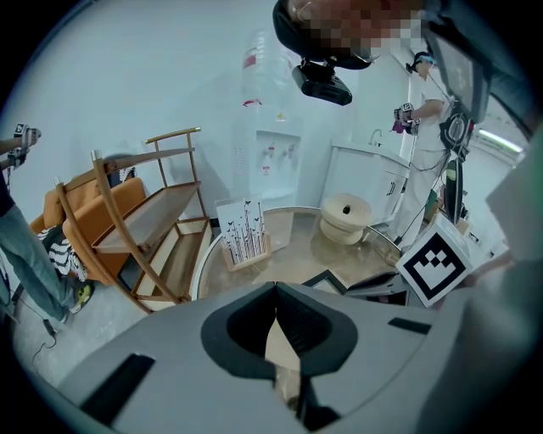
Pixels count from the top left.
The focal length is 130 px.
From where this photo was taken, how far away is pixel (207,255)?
10.7 inches.

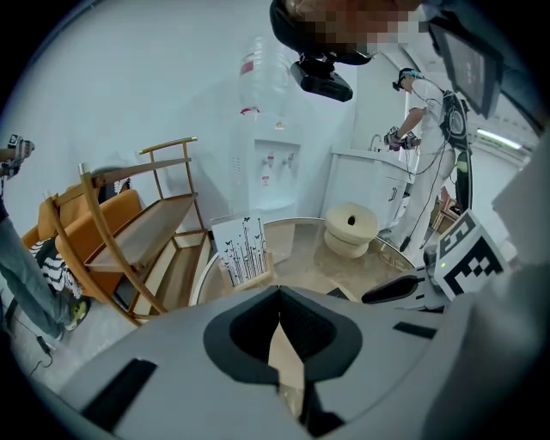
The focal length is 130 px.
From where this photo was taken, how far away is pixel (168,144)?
22.7 inches.

